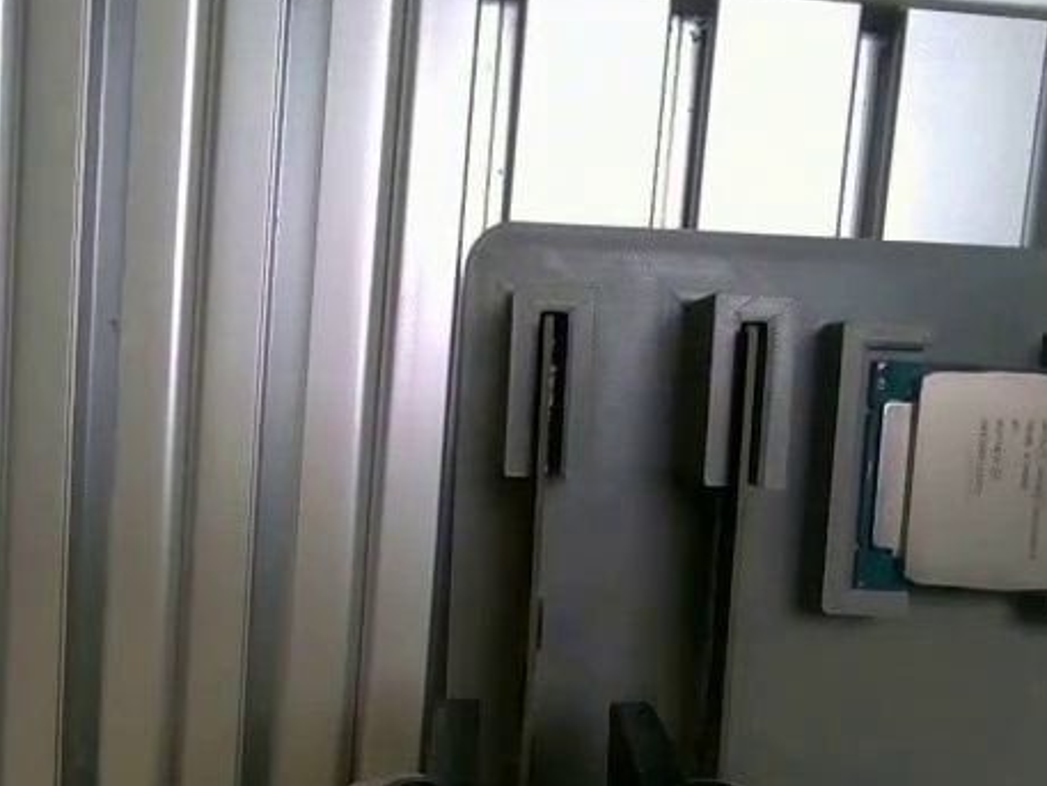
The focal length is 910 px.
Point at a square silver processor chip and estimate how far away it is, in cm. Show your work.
Location: (1006, 443)
Opposite edges: (998, 590), (1014, 375)
Span in pixels = √((1014 - 998)² + (590 - 375)²) = 216 px
Actual span ≈ 4.2 cm
Distance from the camera = focal length × actual span / span in pixels = 910 × 4.2 / 216 = 17.7 cm
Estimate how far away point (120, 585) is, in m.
0.195
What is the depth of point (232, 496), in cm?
19.4
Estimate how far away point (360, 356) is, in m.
0.192
